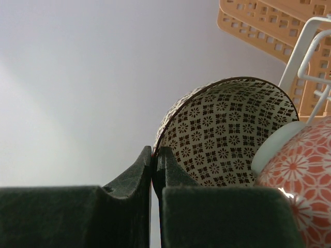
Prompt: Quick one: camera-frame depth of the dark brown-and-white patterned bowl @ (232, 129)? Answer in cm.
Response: 18.5 cm

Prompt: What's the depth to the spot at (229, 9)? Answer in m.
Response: 0.386 m

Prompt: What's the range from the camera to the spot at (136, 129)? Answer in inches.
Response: 20.5 in

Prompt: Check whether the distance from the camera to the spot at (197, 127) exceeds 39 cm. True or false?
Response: false

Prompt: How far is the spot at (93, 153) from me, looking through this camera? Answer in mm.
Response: 547 mm

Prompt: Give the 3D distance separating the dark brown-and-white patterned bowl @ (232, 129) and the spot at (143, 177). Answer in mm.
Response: 120 mm

